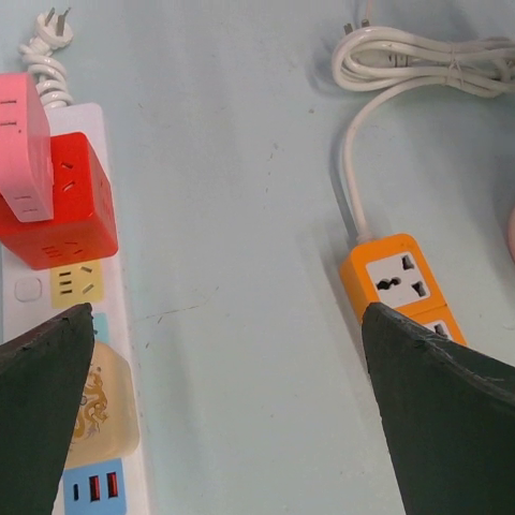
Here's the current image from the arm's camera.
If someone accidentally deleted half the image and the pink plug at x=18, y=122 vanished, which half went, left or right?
Left.
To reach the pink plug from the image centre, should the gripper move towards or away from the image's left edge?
Towards.
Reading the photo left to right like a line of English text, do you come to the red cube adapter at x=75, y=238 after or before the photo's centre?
Before.
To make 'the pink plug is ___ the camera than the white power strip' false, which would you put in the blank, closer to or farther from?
Farther from.
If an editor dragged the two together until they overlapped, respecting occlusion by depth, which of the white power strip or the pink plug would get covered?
The white power strip.
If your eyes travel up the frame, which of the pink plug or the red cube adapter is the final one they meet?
The pink plug.
